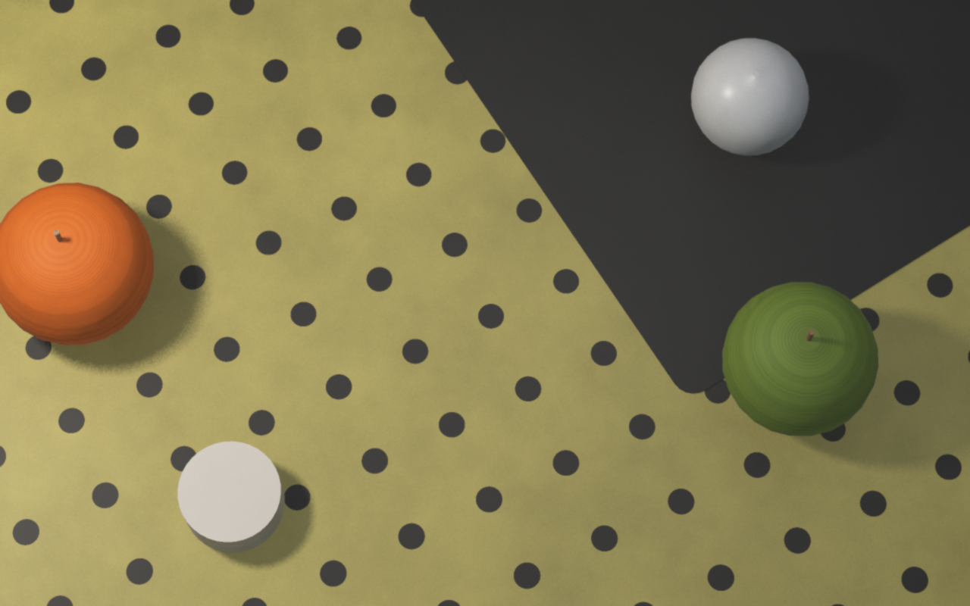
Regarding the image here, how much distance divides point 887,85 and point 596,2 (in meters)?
0.15

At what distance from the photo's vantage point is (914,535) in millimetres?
1175

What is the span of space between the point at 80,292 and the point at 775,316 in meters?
0.32

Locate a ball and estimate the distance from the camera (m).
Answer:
(749, 96), 1.182 m

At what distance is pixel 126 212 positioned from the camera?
116.7cm

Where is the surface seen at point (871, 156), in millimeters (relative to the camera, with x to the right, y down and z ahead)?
(190, -72, 1232)

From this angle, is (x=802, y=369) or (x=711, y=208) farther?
(x=711, y=208)

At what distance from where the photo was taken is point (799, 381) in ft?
3.71

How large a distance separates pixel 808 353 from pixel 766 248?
99mm

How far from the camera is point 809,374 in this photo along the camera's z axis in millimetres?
1131

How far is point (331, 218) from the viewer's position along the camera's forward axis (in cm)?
122.3

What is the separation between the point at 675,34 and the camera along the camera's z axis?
125.1 centimetres

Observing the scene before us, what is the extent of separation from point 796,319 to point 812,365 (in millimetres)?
23

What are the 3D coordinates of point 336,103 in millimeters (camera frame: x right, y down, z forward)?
(-74, -99, 1241)

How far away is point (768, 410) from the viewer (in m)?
1.14

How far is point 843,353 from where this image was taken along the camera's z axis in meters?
1.14
